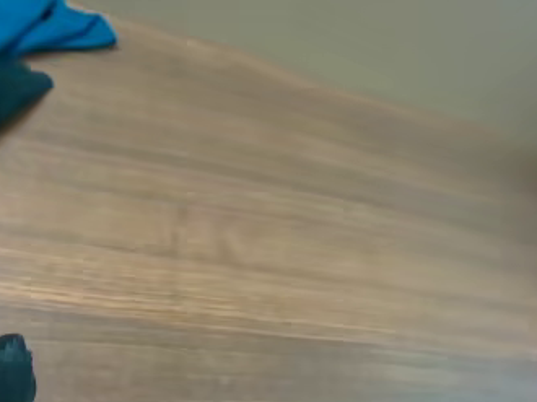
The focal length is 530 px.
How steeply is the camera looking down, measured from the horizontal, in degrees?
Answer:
37°.
